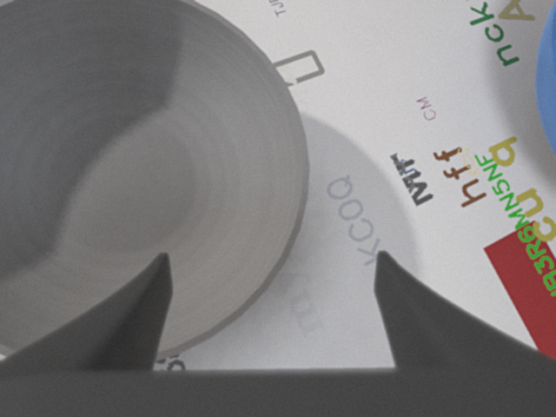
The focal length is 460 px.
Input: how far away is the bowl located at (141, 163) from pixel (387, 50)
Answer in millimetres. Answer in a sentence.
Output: Going straight from pixel (387, 50) to the bowl located at (141, 163) covers 158 millimetres.
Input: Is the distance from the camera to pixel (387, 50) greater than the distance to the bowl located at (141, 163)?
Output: Yes
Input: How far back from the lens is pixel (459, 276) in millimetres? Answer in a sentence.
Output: The distance between the lens and pixel (459, 276) is 248 millimetres.
